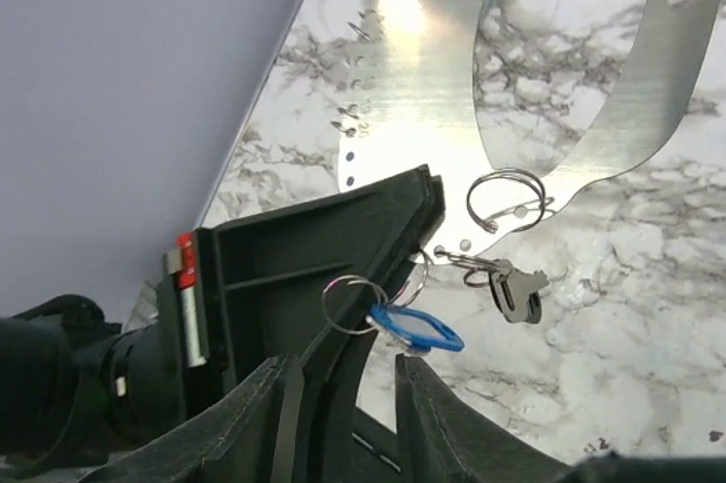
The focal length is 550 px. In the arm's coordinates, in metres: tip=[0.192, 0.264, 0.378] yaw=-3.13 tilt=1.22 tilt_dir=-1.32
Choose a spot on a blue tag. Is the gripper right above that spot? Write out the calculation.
Blue tag: pixel (419, 330)
Spot straight below the gripper: (602, 425)
Gap right in the picture ≈ -0.001 m
Gap up in the picture ≈ 0.020 m
Picture right, in the arm's axes = (cos(yaw), sin(yaw)) = (cos(-3.13), sin(-3.13)) = (-1.000, -0.012)
Picture up, in the arm's axes = (-sin(yaw), cos(yaw)) = (0.012, -1.000)
Move = gap right × picture right + gap up × picture up = -0.001 × (-1.000, -0.012) + 0.020 × (0.012, -1.000) = (0.001, -0.020) m
Goal = tip + move = (0.192, 0.264) + (0.001, -0.020) = (0.193, 0.244) m
Distance to move = √(0.001² + (-0.020)²) = 0.02002 m
Lined up (within 0.02 m)? 0.02002 ≥ 0.02, so no
